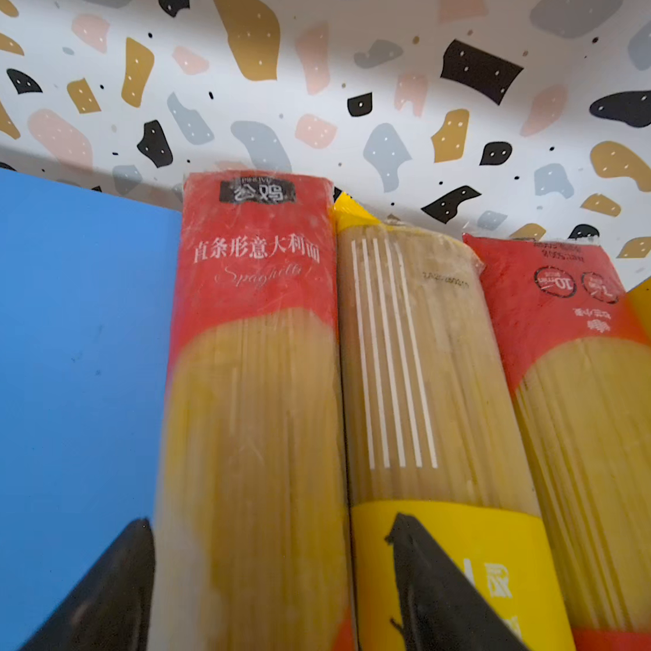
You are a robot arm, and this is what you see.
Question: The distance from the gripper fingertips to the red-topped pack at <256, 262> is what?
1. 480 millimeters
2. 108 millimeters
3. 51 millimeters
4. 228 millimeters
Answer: 2. 108 millimeters

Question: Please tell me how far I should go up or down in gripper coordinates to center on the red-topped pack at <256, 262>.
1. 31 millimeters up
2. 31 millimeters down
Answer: 1. 31 millimeters up

